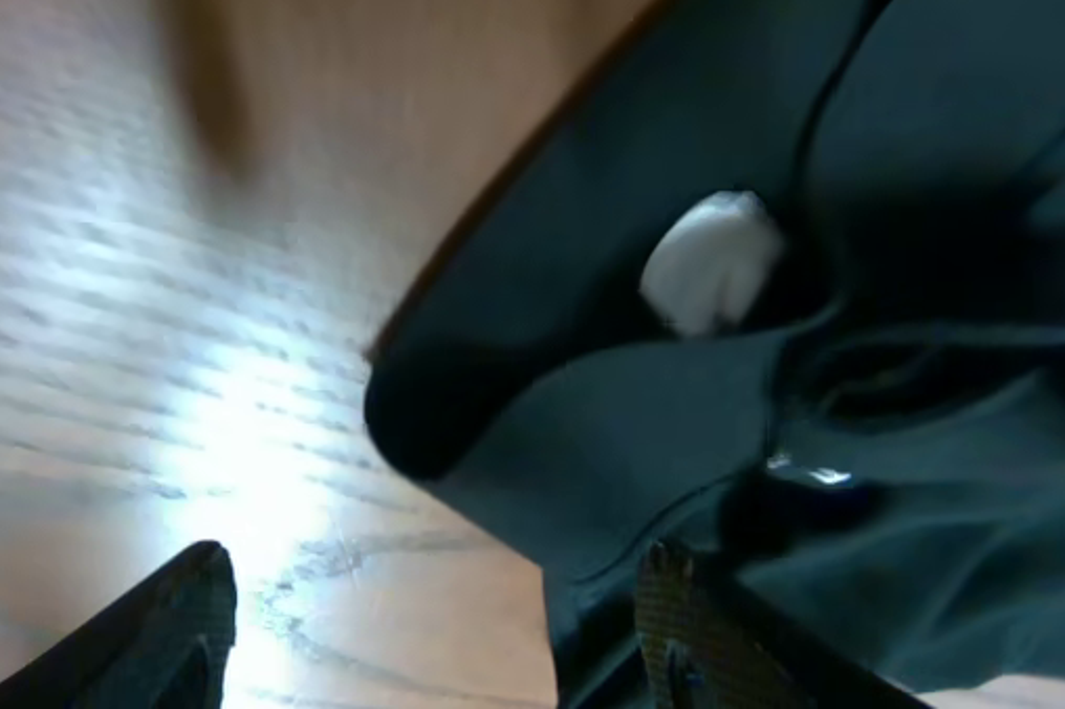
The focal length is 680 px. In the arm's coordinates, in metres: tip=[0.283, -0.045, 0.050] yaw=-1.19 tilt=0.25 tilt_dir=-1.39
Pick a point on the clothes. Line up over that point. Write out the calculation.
Clothes: at (810, 437)
Spot straight below the gripper: (366, 355)
Offset right in the image: about 0.115 m
Offset up in the image: about -0.034 m
Image right, in the arm's axes = (cos(yaw), sin(yaw)) = (cos(-1.19), sin(-1.19)) = (0.372, -0.928)
Image up, in the arm's axes = (-sin(yaw), cos(yaw)) = (0.928, 0.372)
Move = offset right * image right + offset up * image up = 0.115 * (0.372, -0.928) + (-0.034) * (0.928, 0.372) = (0.011, -0.119) m
Target = tip + move = (0.283, -0.045) + (0.011, -0.119) = (0.294, -0.164) m
Distance to move = sqrt(0.011^2 + (-0.119)^2) = 0.120 m
Lined up already (within 0.02 m)? 0.120 >= 0.02, so no
